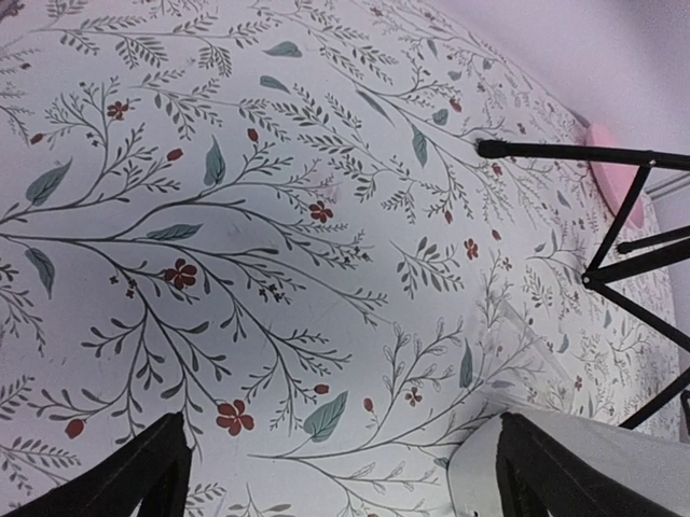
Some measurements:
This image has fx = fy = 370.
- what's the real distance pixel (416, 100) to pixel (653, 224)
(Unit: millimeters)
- I'd say 721 mm.
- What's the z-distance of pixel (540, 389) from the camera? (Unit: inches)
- 10.8 in from the camera.
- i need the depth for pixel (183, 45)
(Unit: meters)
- It's 0.207 m away.
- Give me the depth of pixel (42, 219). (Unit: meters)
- 0.143 m or so.
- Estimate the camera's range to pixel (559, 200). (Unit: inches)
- Depth: 14.9 in.
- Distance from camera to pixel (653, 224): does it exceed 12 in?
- Yes.
